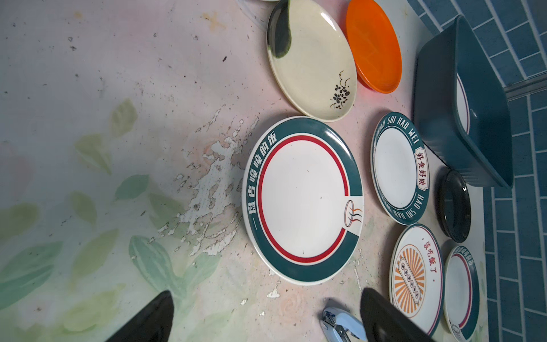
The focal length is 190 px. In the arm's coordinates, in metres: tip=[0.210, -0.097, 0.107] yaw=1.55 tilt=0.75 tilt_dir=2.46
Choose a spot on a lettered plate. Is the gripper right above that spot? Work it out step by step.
Lettered plate: pixel (302, 202)
Spot straight below the gripper: (210, 255)
Error right in the image ≈ 0.112 m
Error up in the image ≈ 0.047 m
Image right, in the arm's axes = (cos(yaw), sin(yaw)) = (cos(1.55), sin(1.55)) = (0.021, 1.000)
Image up, in the arm's axes = (-sin(yaw), cos(yaw)) = (-1.000, 0.021)
Move = error right × image right + error up × image up = 0.112 × (0.021, 1.000) + 0.047 × (-1.000, 0.021) = (-0.045, 0.113) m
Goal = tip + move = (0.210, -0.097) + (-0.045, 0.113) = (0.165, 0.016) m
Distance to move = √((-0.045)² + 0.113²) = 0.122 m
Lined up (within 0.02 m)? 0.122 ≥ 0.02, so no
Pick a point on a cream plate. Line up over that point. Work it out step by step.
Cream plate: pixel (312, 63)
Spot straight below the gripper: (210, 255)
Error right in the image ≈ 0.133 m
Error up in the image ≈ 0.228 m
Image right, in the arm's axes = (cos(yaw), sin(yaw)) = (cos(1.55), sin(1.55)) = (0.021, 1.000)
Image up, in the arm's axes = (-sin(yaw), cos(yaw)) = (-1.000, 0.021)
Move = error right × image right + error up × image up = 0.133 × (0.021, 1.000) + 0.228 × (-1.000, 0.021) = (-0.225, 0.138) m
Goal = tip + move = (0.210, -0.097) + (-0.225, 0.138) = (-0.015, 0.041) m
Distance to move = √((-0.225)² + 0.138²) = 0.264 m
Lined up already (within 0.02 m)? 0.264 ≥ 0.02, so no
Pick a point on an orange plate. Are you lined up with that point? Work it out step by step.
Orange plate: pixel (373, 40)
Spot straight below the gripper: (210, 255)
Error right in the image ≈ 0.273 m
Error up in the image ≈ 0.315 m
Image right, in the arm's axes = (cos(yaw), sin(yaw)) = (cos(1.55), sin(1.55)) = (0.021, 1.000)
Image up, in the arm's axes = (-sin(yaw), cos(yaw)) = (-1.000, 0.021)
Move = error right × image right + error up × image up = 0.273 × (0.021, 1.000) + 0.315 × (-1.000, 0.021) = (-0.309, 0.280) m
Goal = tip + move = (0.210, -0.097) + (-0.309, 0.280) = (-0.099, 0.183) m
Distance to move = √((-0.309)² + 0.280²) = 0.417 m
Lined up (within 0.02 m)? 0.417 ≥ 0.02, so no
